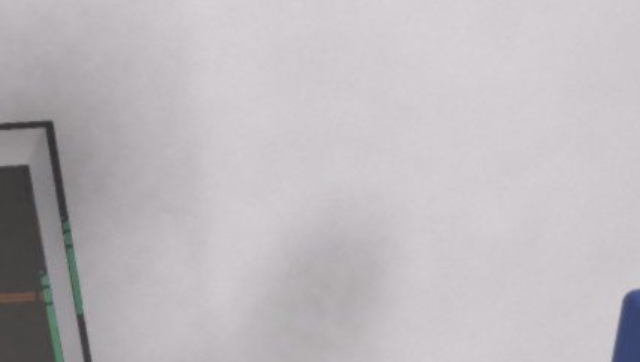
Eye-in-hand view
the point at column 504, row 81 observed depth: 7.8 inches
the point at column 102, row 319 distance from lens: 8.5 inches
deeper object, the point at column 199, row 163 vs the point at column 588, row 313: the point at column 588, row 313
the point at column 501, row 311 z-depth: 9.0 inches
